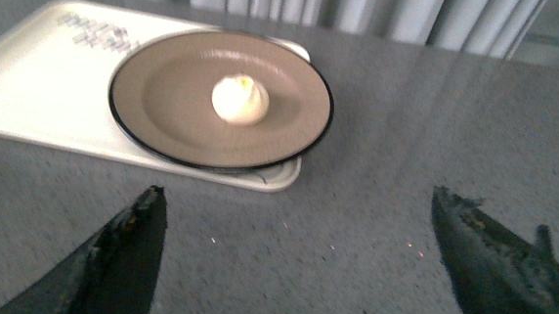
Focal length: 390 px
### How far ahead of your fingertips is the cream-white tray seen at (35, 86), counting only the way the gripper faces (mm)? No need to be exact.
316 mm

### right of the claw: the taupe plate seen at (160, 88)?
no

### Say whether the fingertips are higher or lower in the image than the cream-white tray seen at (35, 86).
lower

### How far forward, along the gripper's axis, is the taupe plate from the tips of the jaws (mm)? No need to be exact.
307 mm

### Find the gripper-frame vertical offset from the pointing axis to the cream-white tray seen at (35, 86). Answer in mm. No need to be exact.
126 mm down

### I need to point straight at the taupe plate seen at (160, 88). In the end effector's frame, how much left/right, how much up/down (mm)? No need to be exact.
119 mm left; 124 mm down

